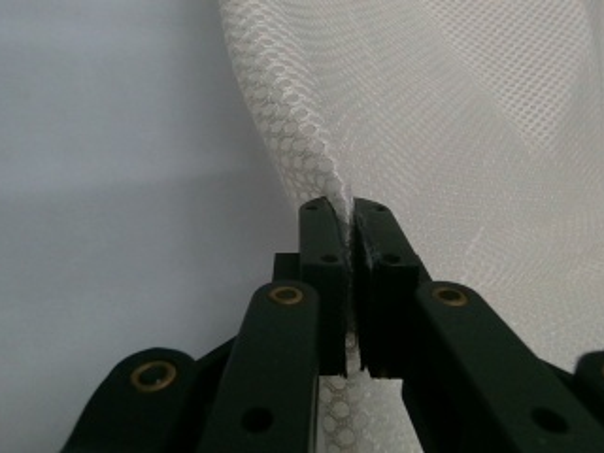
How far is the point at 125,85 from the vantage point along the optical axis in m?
0.161

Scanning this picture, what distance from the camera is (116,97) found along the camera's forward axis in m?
0.159

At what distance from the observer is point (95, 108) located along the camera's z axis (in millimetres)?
154

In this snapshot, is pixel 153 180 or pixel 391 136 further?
pixel 391 136

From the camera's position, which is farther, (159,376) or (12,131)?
(12,131)

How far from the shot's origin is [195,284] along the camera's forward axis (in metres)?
0.151

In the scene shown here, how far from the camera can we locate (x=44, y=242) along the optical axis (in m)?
0.135

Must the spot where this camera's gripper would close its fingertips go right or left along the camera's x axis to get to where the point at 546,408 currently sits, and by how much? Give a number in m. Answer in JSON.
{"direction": "right", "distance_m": 0.022}

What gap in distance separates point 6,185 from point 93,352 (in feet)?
0.203

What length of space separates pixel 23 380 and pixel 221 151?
4.12 inches

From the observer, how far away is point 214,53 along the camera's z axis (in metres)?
0.183

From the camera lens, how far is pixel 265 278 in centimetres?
16.3

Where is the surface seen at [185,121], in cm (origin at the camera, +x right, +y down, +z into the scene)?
(-4.8, -4.3, 16.8)

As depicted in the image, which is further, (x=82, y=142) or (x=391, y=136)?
(x=391, y=136)

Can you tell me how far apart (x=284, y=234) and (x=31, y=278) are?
91 millimetres

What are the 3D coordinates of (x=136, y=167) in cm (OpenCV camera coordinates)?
(-6.3, -2.3, 15.5)

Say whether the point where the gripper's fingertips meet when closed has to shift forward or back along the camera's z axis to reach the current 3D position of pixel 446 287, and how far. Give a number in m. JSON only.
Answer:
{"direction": "back", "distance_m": 0.032}

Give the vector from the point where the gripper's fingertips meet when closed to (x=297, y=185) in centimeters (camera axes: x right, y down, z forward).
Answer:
(-1.1, -1.5, 2.3)

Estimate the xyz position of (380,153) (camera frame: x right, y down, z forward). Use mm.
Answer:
(39, -36, 203)

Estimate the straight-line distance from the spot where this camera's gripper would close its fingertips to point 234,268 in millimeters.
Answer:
61

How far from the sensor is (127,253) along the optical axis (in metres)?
0.145

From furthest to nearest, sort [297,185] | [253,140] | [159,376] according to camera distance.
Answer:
[253,140]
[297,185]
[159,376]

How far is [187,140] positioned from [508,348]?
5.52 inches

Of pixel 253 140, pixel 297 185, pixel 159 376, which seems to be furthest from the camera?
pixel 253 140

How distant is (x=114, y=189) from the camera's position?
149mm

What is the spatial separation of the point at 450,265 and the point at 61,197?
17.1cm

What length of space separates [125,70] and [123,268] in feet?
0.264
